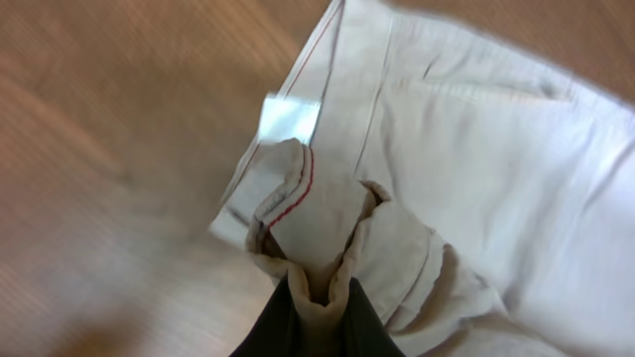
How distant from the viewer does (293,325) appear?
0.07 meters

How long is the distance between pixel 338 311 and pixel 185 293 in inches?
7.74

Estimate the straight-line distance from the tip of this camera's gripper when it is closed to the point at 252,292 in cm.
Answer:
15.9

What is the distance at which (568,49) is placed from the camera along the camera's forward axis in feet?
0.83

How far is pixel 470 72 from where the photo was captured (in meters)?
0.24

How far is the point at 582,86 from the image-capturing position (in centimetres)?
25.5

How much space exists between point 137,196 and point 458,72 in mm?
251

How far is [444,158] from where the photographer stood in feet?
0.81

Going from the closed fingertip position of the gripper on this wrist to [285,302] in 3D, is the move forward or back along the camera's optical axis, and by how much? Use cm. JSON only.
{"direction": "back", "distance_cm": 2.0}

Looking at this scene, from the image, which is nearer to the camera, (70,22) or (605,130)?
(70,22)

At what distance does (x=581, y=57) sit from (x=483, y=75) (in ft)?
0.29

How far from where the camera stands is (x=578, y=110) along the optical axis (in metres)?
0.26

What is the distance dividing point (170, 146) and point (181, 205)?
4.2 cm

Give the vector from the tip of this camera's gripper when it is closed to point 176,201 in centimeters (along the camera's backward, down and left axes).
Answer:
(-13.1, -1.8, 9.9)

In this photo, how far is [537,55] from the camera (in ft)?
0.82

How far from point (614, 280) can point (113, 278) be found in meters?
0.40

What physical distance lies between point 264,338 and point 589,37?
1.089 ft

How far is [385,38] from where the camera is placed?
237 mm

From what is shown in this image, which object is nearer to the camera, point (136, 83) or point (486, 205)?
point (136, 83)

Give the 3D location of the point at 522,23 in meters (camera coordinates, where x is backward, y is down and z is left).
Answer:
(-0.248, -0.121, -0.158)

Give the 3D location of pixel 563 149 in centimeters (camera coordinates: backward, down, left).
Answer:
(-25.5, -2.4, -19.6)

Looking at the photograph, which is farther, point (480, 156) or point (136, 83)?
point (480, 156)

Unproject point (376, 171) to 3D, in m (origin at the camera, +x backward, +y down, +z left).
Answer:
(-0.238, -0.006, -0.042)

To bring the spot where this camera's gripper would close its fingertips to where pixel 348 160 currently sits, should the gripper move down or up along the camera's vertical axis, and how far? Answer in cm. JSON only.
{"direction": "up", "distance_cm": 4.8}

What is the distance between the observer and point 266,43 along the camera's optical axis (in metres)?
0.22
